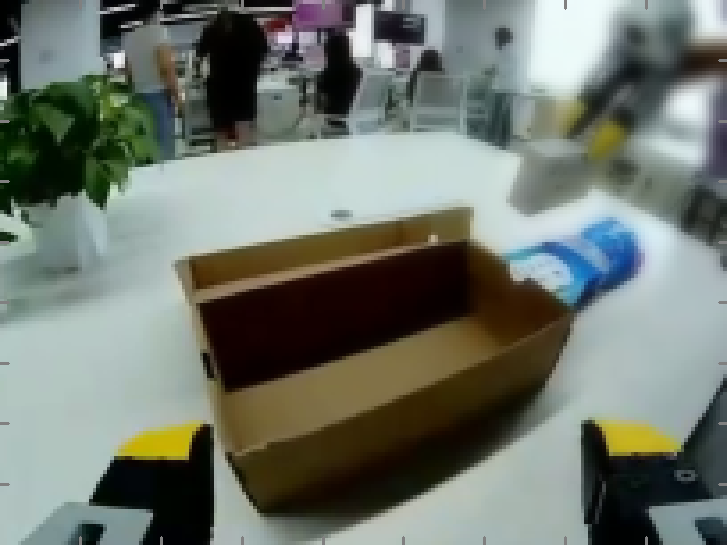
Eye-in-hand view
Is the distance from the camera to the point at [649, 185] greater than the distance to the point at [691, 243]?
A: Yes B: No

A

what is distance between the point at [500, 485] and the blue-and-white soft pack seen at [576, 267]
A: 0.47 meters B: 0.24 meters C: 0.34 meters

C

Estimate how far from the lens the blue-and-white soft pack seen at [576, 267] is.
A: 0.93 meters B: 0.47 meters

B

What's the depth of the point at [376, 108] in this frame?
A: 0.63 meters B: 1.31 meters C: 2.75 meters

C

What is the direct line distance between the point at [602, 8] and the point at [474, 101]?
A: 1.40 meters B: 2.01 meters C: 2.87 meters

C

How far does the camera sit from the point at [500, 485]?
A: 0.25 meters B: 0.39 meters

A

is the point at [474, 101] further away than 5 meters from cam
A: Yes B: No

B

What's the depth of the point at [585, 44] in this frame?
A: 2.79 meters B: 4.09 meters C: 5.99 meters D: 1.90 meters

B

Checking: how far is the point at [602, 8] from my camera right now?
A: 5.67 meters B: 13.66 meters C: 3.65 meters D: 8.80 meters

C

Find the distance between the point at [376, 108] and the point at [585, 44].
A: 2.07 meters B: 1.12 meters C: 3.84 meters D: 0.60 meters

C

